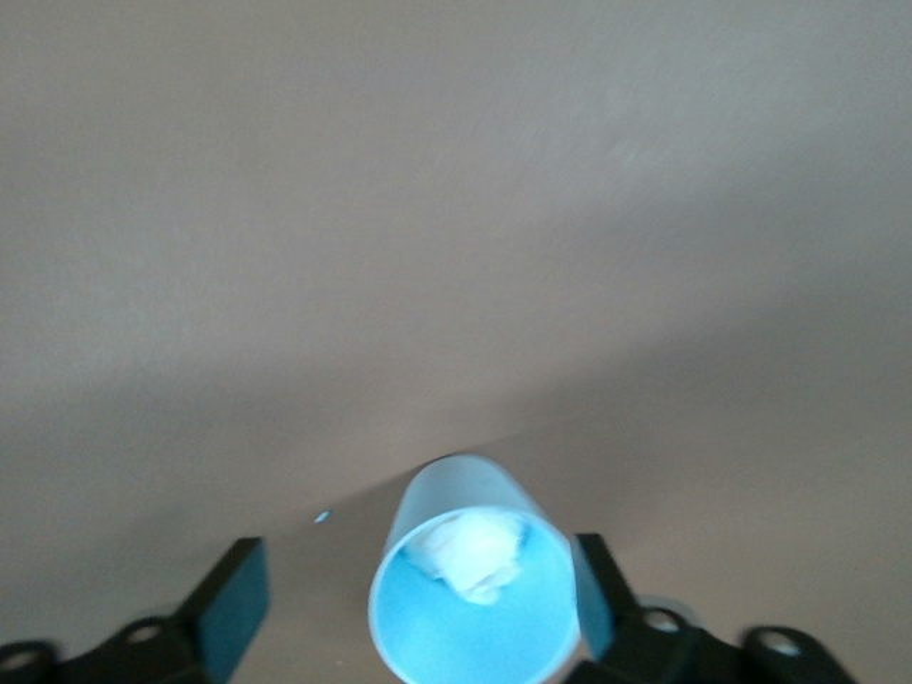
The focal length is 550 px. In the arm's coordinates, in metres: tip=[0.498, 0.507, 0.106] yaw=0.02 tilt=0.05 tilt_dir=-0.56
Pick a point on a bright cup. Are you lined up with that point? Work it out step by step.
Bright cup: pixel (435, 637)
Going straight down, the gripper lands at: (425, 440)
Gap right in the picture ≈ 0.003 m
Gap up in the picture ≈ -0.059 m
Picture right, in the arm's axes = (cos(yaw), sin(yaw)) = (cos(0.02), sin(0.02)) = (1.000, 0.020)
Picture up, in the arm's axes = (-sin(yaw), cos(yaw)) = (-0.020, 1.000)
Move = gap right × picture right + gap up × picture up = 0.003 × (1.000, 0.020) + (-0.059) × (-0.020, 1.000) = (0.004, -0.059) m
Goal = tip + move = (0.498, 0.507) + (0.004, -0.059) = (0.502, 0.448) m
Length of the move = √(0.004² + (-0.059)²) = 0.059 m
Lined up (within 0.02 m)? 0.059 ≥ 0.02, so no
